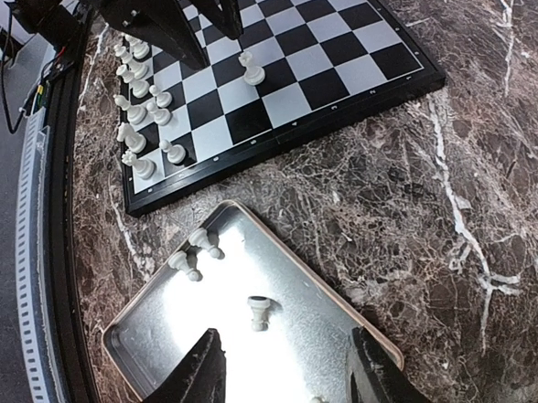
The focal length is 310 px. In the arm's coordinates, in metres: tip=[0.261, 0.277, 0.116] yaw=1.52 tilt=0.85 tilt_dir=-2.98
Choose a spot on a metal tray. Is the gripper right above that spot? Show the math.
Metal tray: pixel (297, 356)
Spot straight below the gripper: (324, 323)
Offset right in the image ≈ -0.018 m
Offset up in the image ≈ -0.023 m
Image right, in the arm's axes = (cos(yaw), sin(yaw)) = (cos(1.52), sin(1.52)) = (0.051, 0.999)
Image up, in the arm's axes = (-sin(yaw), cos(yaw)) = (-0.999, 0.051)
Move = offset right · image right + offset up · image up = -0.018 · (0.051, 0.999) + (-0.023) · (-0.999, 0.051) = (0.022, -0.019) m
Target = tip + move = (0.261, 0.277) + (0.022, -0.019) = (0.283, 0.258) m
Length of the move = √(0.022² + (-0.019)²) = 0.029 m
Lined up (within 0.02 m)? 0.029 ≥ 0.02, so no
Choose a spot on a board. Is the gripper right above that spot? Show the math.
Board: pixel (340, 60)
Spot straight below the gripper: (324, 323)
Offset right in the image ≈ 0.025 m
Offset up in the image ≈ 0.195 m
Image right, in the arm's axes = (cos(yaw), sin(yaw)) = (cos(1.52), sin(1.52)) = (0.051, 0.999)
Image up, in the arm's axes = (-sin(yaw), cos(yaw)) = (-0.999, 0.051)
Move = offset right · image right + offset up · image up = 0.025 · (0.051, 0.999) + 0.195 · (-0.999, 0.051) = (-0.194, 0.035) m
Target = tip + move = (0.261, 0.277) + (-0.194, 0.035) = (0.067, 0.312) m
Length of the move = √((-0.194)² + 0.035²) = 0.197 m
Lined up (within 0.02 m)? 0.197 ≥ 0.02, so no
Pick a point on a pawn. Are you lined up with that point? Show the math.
Pawn: pixel (176, 152)
Spot straight below the gripper: (324, 323)
Offset right in the image ≈ -0.109 m
Offset up in the image ≈ 0.127 m
Image right, in the arm's axes = (cos(yaw), sin(yaw)) = (cos(1.52), sin(1.52)) = (0.051, 0.999)
Image up, in the arm's axes = (-sin(yaw), cos(yaw)) = (-0.999, 0.051)
Move = offset right · image right + offset up · image up = -0.109 · (0.051, 0.999) + 0.127 · (-0.999, 0.051) = (-0.132, -0.102) m
Target = tip + move = (0.261, 0.277) + (-0.132, -0.102) = (0.129, 0.175) m
Length of the move = √((-0.132)² + (-0.102)²) = 0.167 m
Lined up (within 0.02 m)? 0.167 ≥ 0.02, so no
